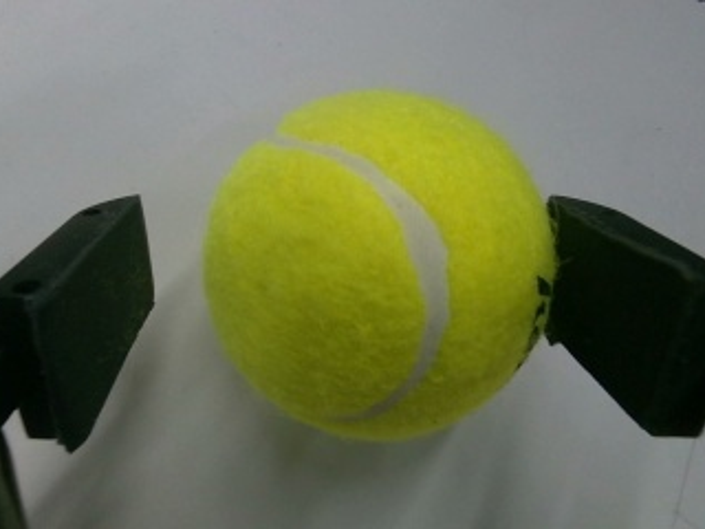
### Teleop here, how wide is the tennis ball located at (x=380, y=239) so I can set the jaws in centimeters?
It measures about 5.5 cm.

